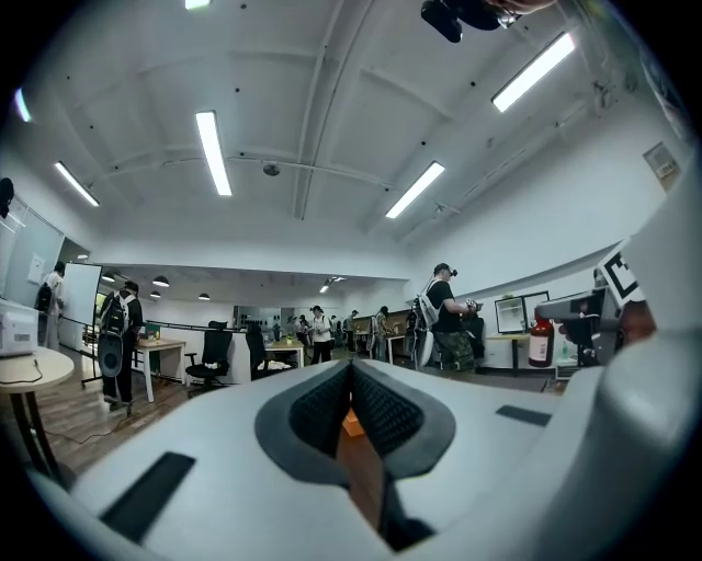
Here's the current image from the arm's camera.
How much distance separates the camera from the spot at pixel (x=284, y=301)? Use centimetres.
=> 506.2 cm
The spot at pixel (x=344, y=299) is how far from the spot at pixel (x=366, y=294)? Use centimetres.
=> 92.8 cm
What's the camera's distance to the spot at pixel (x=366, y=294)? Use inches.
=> 245.0 in
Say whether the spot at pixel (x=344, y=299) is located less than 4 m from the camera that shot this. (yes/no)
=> no
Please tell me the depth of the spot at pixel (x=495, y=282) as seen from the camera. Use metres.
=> 2.215 m
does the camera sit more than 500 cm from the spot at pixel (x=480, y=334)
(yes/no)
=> no
